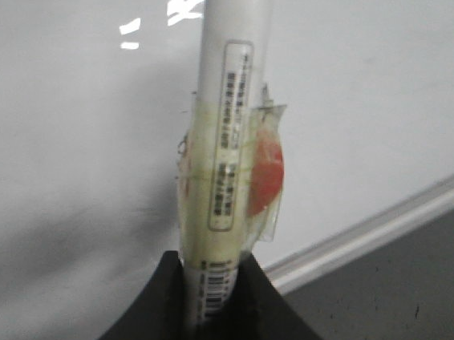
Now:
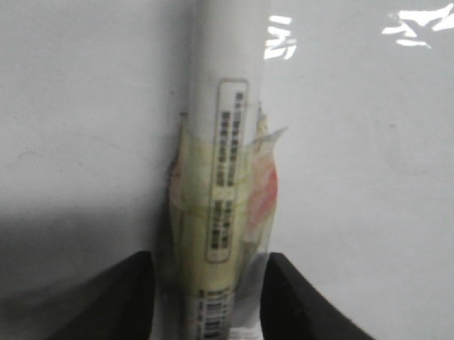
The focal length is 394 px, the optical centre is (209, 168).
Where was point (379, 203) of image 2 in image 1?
hidden
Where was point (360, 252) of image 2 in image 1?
hidden
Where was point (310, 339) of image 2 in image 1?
on the gripper
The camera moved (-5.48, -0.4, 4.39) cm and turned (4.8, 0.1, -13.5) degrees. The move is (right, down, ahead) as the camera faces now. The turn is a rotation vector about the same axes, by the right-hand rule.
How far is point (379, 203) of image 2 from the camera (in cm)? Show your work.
In image 1: hidden, so can't triangulate
Estimated depth ~ 12.5 cm
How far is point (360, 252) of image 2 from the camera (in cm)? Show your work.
In image 1: hidden, so can't triangulate
Estimated depth ~ 13.1 cm
